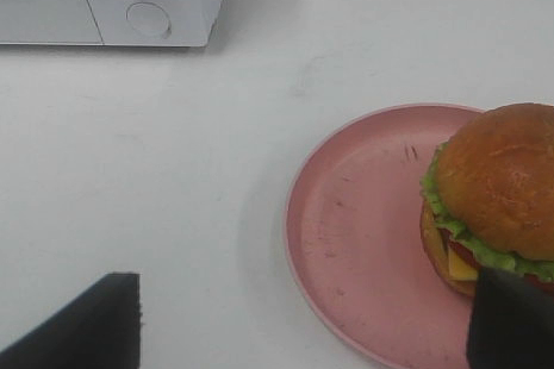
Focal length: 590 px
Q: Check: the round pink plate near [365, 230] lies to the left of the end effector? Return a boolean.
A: false
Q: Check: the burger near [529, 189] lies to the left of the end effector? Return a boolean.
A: false
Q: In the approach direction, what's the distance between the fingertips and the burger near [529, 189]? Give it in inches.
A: 7.1
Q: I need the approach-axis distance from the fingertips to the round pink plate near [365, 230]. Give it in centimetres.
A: 26.2
